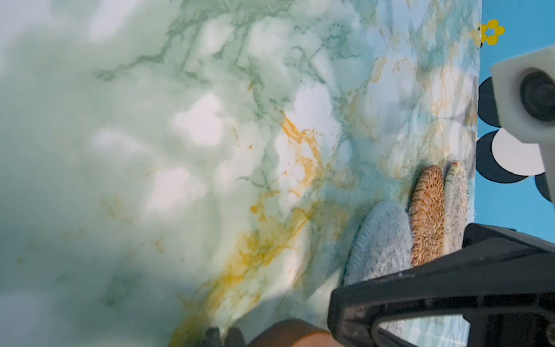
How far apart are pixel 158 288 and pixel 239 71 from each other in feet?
0.193

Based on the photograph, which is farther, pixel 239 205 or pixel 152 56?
pixel 239 205

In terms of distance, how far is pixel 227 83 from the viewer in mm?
94

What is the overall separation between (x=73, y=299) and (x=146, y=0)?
0.197 feet

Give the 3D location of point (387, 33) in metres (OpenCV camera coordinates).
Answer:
(0.058, -0.073, 0.197)

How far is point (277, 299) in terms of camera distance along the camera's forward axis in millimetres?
126

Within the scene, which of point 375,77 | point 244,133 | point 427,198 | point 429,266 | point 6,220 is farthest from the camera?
point 427,198

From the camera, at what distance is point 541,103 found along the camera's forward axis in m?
0.138

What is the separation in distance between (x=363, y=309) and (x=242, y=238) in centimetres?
5.7

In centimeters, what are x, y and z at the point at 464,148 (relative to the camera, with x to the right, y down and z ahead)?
(21.2, -3.0, 44.6)

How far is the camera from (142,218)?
0.074 meters

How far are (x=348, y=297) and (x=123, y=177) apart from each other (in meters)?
0.097

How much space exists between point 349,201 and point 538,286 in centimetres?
7.0

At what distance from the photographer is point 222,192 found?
9.7 centimetres

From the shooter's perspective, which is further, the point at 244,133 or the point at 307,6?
the point at 307,6

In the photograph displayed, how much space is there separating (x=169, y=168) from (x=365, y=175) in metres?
0.130

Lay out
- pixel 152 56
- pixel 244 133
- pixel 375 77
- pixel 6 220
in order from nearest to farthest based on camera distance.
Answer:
pixel 6 220 < pixel 152 56 < pixel 244 133 < pixel 375 77

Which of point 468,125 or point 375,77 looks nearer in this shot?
point 375,77

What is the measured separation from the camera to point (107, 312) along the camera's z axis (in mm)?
69

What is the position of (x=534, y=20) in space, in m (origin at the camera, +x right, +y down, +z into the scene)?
(0.343, -0.197, 0.522)

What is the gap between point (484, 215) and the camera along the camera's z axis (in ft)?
2.019

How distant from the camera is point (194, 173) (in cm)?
8.7

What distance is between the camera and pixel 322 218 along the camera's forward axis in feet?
0.498
